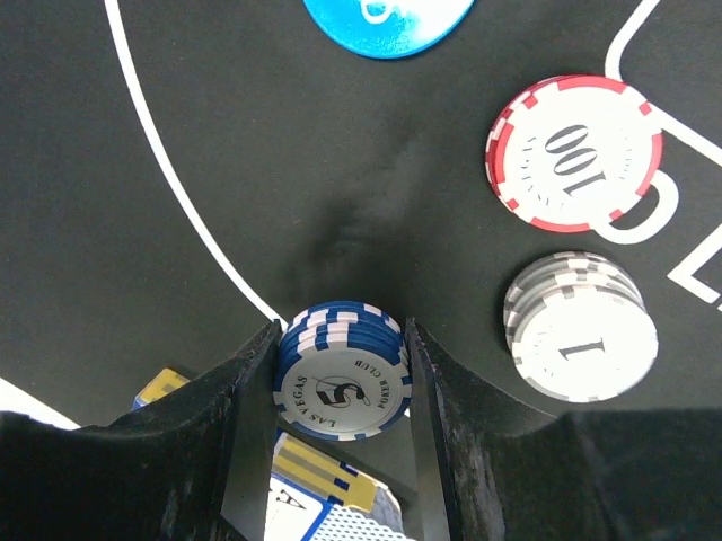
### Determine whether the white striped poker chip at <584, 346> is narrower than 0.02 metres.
no

